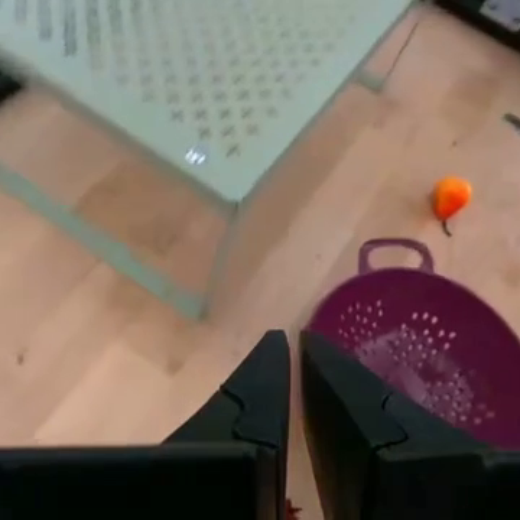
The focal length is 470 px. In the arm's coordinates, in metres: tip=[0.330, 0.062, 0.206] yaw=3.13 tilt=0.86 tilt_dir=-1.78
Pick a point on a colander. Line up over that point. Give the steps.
Colander: at (418, 327)
Where the gripper would land: (190, 452)
Error right in the image ≈ 0.143 m
Error up in the image ≈ 0.076 m
Image right, in the arm's axes = (cos(yaw), sin(yaw)) = (cos(3.13), sin(3.13)) = (-1.000, 0.012)
Image up, in the arm's axes = (-sin(yaw), cos(yaw)) = (-0.012, -1.000)
Move = error right * image right + error up * image up = 0.143 * (-1.000, 0.012) + 0.076 * (-0.012, -1.000) = (-0.144, -0.074) m
Target = tip + move = (0.330, 0.062) + (-0.144, -0.074) = (0.186, -0.012) m
Distance to move = sqrt((-0.144)^2 + (-0.074)^2) = 0.162 m
Lined up before moving (within 0.02 m)? 0.162 >= 0.02, so no
